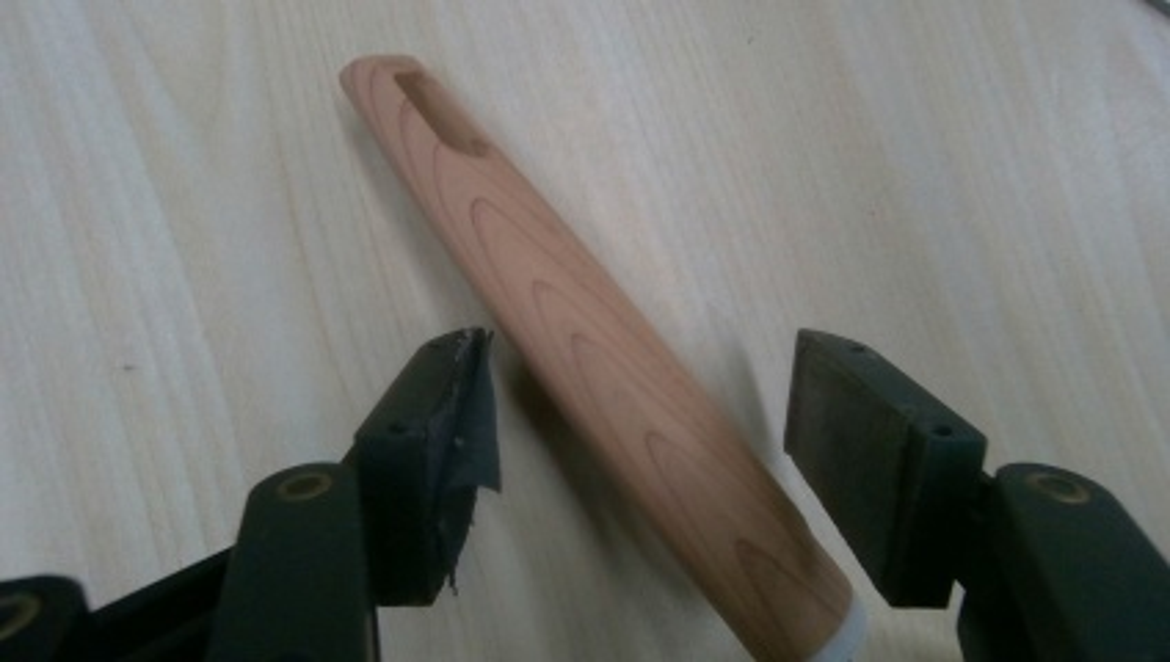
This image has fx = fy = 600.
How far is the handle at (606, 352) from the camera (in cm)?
9.6
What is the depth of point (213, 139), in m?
0.115
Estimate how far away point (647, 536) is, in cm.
11.6
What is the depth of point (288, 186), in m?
0.115
